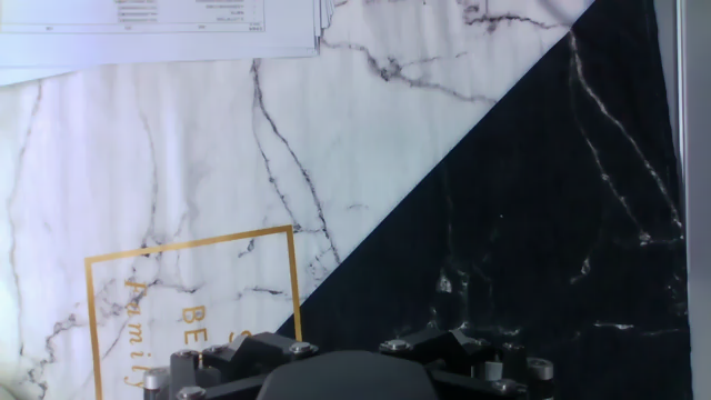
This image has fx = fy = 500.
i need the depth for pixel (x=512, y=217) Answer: About 41.8 centimeters.
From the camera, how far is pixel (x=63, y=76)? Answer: About 41.4 centimeters.
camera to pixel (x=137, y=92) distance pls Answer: About 41.5 centimeters.
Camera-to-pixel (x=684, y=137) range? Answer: About 41.8 centimeters.
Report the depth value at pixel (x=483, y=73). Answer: About 41.9 centimeters.
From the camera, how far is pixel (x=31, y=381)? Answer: About 41.3 centimeters.
